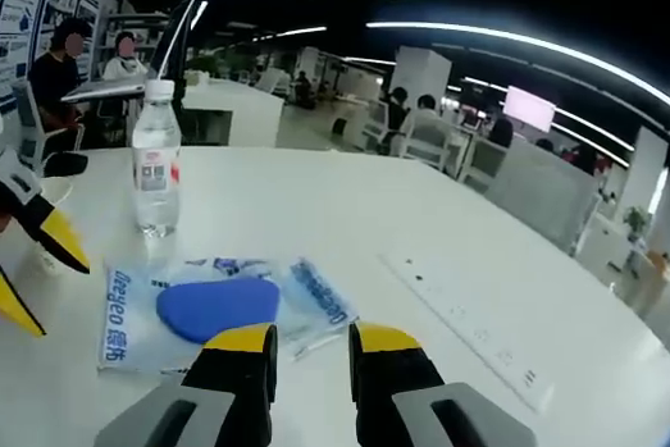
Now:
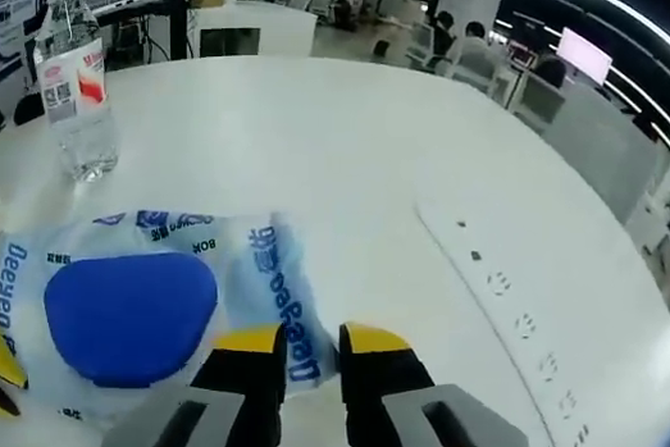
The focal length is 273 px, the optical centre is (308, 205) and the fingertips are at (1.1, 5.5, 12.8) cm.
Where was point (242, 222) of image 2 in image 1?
[283, 262]
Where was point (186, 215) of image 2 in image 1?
[248, 261]
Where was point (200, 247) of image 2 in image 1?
[262, 277]
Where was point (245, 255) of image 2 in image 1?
[292, 279]
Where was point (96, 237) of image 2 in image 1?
[189, 272]
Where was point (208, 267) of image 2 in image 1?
[273, 285]
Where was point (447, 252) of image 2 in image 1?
[411, 286]
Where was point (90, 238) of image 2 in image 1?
[184, 273]
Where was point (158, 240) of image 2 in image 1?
[232, 274]
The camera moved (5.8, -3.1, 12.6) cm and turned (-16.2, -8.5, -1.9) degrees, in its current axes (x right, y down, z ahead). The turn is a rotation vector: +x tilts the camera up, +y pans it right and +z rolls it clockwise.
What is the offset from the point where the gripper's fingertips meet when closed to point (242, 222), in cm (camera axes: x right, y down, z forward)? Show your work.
Match in image 1: (283, 262)
Lens distortion: small
Without the rotation = (283, 262) rotated by (16.2, 8.5, 1.9) degrees = (323, 184)
Parallax in x = 323 - 242 = 81 px
Pixels from centre = 323 - 308 = 15 px
Depth = (focal length * move right - pixels from centre * move ahead) / parallax = (273 * 5.8 - 15 * 12.6) / 81 = (1583.4 - 189) / 81 = 1394.4 / 81 = 17.2 cm
Right of the camera = (x - centre x) * depth / focal length = (242 - 308) * 17.2 / 273 = -4.2 cm
Down from the camera = (y - centre y) * depth / focal length = (222 - 205) * 17.2 / 273 = 1.1 cm
Offset = (right, down, depth) - fingertips = (-4.2, 1.1, 17.2) - (1.1, 5.5, 12.8) = (-5.3, -4.4, 4.4) cm
Between the fingers? no
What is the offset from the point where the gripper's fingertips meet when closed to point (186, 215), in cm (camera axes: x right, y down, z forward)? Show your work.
Match in image 1: (248, 261)
Lens distortion: small
Without the rotation = (248, 261) rotated by (16.2, 8.5, 1.9) degrees = (290, 181)
Parallax in x = 290 - 186 = 104 px
Pixels from centre = 290 - 308 = -18 px
Depth = (focal length * move right - pixels from centre * move ahead) / parallax = (273 * 5.8 - (-18) * 12.6) / 104 = (1583.4 - (-226.8)) / 104 = 1810.2 / 104 = 17.4 cm
Right of the camera: about -8.4 cm
Down from the camera: about 0.7 cm
Offset = (right, down, depth) - fingertips = (-8.4, 0.7, 17.4) - (1.1, 5.5, 12.8) = (-9.5, -4.8, 4.6) cm
Between the fingers? no
